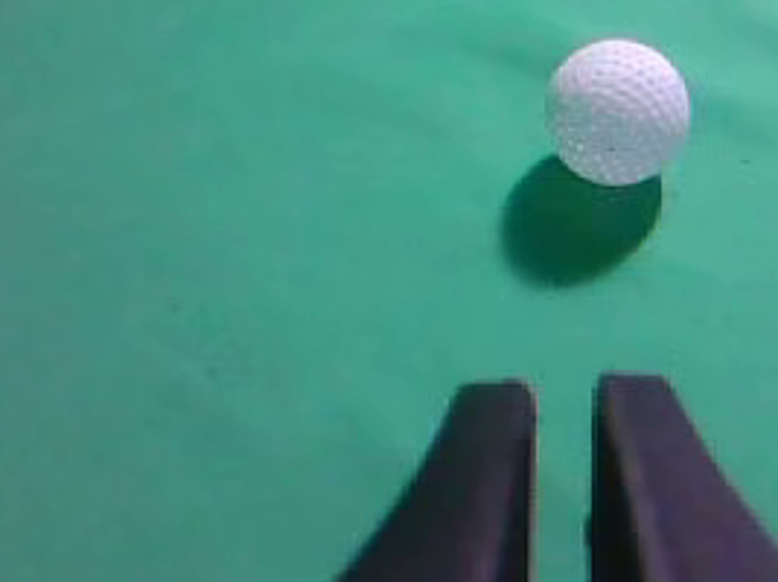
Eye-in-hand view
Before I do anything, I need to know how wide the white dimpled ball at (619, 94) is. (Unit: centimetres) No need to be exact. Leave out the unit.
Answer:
4
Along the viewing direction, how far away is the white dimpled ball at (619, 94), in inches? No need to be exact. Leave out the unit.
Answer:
14
